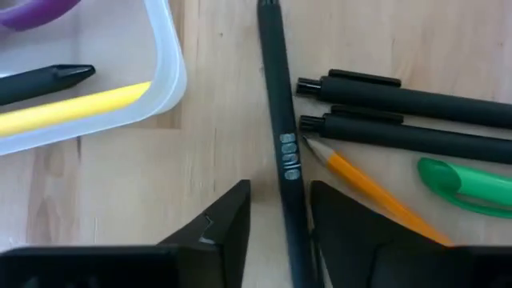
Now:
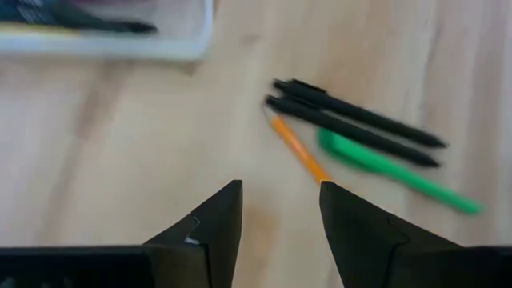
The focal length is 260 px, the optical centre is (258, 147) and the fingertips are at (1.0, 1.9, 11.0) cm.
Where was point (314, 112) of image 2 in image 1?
[397, 130]
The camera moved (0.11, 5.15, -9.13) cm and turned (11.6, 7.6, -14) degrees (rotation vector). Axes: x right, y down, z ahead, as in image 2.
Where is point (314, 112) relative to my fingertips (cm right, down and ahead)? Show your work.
Same point in image 1: (397, 130)
Lens distortion: small
With the camera's turn undone = (397, 130) rotated by (-11.6, -7.6, 14) degrees = (351, 211)
Shift in y = 211 - 112 = 99 px
Pixels from centre = 211 - 147 = 64 px
Depth = (focal length × move down - pixels from centre × move ahead) / shift = (260 × 5.15 - 64 × (-9.13)) / 99 = (1339 - (-584.32)) / 99 = 1923.32 / 99 = 19.4 cm
Right of the camera = (x - centre x) × depth / focal length = (314 - 258) × 19.4 / 260 = 4.2 cm
Down from the camera = (y - centre y) × depth / focal length = (112 - 147) × 19.4 / 260 = -2.6 cm
From the fingertips = (right, down, depth) - fingertips = (4.2, -2.6, 19.4) - (1.0, 1.9, 11.0) = (3.2, -4.5, 8.4) cm
Would closing now pinch that exact spot? no
